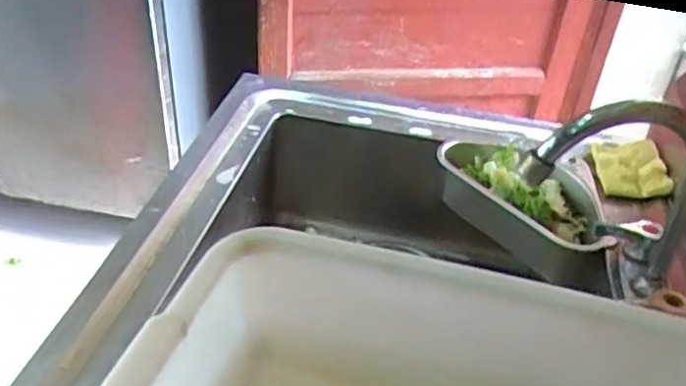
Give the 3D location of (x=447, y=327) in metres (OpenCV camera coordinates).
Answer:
(0.078, 0.101, 0.460)

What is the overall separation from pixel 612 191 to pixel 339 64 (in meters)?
0.890

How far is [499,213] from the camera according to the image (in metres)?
0.743

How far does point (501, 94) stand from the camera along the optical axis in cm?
157.4

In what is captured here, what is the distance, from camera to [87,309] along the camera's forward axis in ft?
1.684

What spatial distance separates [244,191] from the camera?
0.734 metres

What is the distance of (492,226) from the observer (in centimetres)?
75.7

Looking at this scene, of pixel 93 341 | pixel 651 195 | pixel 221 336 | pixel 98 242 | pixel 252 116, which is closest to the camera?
pixel 221 336

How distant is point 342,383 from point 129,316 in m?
0.192

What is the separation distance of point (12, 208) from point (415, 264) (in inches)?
60.38

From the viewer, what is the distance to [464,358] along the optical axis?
459 millimetres

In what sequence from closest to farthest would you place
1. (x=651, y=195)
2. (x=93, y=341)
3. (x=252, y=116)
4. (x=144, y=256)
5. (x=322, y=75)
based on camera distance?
(x=93, y=341), (x=144, y=256), (x=651, y=195), (x=252, y=116), (x=322, y=75)

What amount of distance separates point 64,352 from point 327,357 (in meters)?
0.206

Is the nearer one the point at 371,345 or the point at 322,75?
the point at 371,345

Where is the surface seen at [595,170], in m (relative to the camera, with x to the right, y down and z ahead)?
(0.302, -0.027, 0.733)

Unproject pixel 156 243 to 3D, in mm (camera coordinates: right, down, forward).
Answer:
(-175, 47, 577)

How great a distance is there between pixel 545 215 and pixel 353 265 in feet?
1.064

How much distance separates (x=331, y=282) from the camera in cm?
46.3

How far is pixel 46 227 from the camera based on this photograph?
1654 millimetres

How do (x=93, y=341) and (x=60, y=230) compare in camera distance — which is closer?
(x=93, y=341)

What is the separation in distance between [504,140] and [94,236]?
1.200 meters

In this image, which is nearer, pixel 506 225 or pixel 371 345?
pixel 371 345

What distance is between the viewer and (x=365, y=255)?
0.459m
